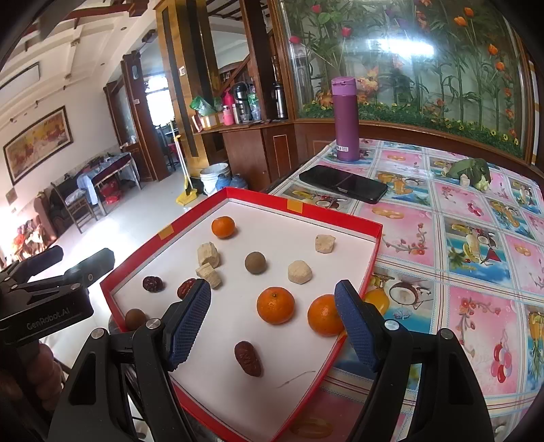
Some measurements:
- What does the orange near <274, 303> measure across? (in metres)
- Approx. 0.031 m
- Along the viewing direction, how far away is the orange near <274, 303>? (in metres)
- Approx. 0.161 m
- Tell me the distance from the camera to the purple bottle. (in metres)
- Approx. 0.387 m
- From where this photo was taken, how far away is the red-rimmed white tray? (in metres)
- Approx. 0.115 m
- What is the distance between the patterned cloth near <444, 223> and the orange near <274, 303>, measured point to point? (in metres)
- Approx. 0.288 m
